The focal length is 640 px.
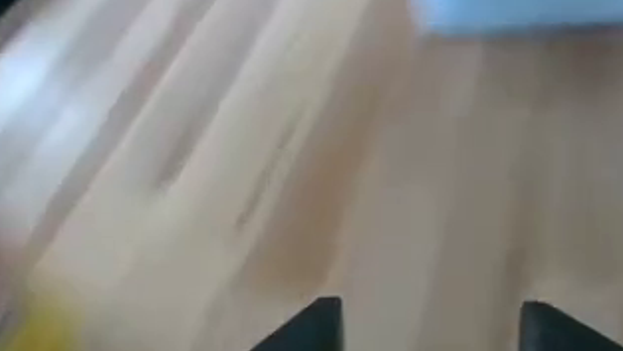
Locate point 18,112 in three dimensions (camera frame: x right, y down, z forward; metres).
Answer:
(-0.165, -0.035, 0.390)

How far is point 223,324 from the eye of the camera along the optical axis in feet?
0.889

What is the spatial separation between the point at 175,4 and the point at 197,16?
0.077 feet

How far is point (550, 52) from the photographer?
35.9 centimetres

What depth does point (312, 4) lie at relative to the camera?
427mm

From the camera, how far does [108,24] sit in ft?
1.447

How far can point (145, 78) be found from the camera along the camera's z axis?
0.397m

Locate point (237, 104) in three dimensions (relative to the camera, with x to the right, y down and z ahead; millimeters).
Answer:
(-40, -39, 368)

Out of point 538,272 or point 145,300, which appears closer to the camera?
point 538,272

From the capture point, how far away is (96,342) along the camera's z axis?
275 mm

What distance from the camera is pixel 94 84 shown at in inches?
15.69

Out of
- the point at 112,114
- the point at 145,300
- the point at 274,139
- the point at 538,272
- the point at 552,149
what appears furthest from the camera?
the point at 112,114

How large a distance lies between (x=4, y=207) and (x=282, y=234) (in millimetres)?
146

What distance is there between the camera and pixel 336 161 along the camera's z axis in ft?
1.068

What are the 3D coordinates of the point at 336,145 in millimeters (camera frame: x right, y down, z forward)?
(14, -15, 333)

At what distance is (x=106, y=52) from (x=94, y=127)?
70 mm

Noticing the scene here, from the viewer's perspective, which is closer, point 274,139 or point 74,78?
point 274,139

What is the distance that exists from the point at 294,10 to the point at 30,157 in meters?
0.180

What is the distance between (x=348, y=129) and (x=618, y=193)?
13.8 centimetres

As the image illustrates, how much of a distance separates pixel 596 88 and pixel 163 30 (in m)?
0.267

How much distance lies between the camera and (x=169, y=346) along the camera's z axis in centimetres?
26.8

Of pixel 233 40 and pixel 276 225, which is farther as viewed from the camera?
pixel 233 40

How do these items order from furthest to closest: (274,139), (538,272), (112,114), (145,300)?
(112,114) → (274,139) → (145,300) → (538,272)
